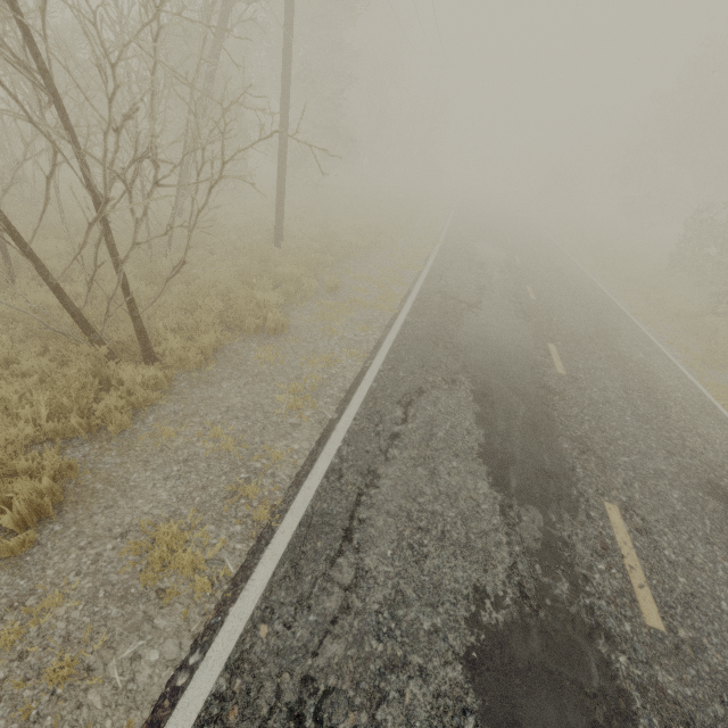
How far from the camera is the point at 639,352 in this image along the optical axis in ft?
32.0

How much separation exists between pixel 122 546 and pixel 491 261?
51.1 ft

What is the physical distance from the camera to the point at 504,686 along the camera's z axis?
2855 millimetres

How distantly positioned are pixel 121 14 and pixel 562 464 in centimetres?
1061

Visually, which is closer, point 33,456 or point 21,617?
point 21,617

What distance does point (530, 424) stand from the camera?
232 inches

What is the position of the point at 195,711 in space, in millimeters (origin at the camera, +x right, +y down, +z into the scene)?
(-1160, 2387, 2500)

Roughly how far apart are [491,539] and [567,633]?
3.14 feet

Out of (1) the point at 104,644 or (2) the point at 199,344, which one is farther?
(2) the point at 199,344

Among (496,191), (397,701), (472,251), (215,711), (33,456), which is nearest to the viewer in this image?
(215,711)

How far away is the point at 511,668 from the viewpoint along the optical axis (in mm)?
2967

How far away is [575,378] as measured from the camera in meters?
7.57

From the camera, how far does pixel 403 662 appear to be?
114 inches

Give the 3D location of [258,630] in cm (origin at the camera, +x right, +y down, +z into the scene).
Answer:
(-85, 216, 295)

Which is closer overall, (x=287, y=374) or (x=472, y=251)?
(x=287, y=374)

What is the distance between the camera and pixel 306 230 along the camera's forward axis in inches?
537

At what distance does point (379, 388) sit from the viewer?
242 inches

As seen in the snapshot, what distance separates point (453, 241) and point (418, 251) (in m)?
3.42

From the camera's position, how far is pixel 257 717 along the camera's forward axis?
99.0 inches

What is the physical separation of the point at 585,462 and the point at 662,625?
216 centimetres

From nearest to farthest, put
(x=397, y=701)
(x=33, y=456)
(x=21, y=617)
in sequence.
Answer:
1. (x=397, y=701)
2. (x=21, y=617)
3. (x=33, y=456)

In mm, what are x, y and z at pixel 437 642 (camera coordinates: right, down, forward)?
(615, 2331, 3051)

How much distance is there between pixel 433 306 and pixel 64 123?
25.8 ft
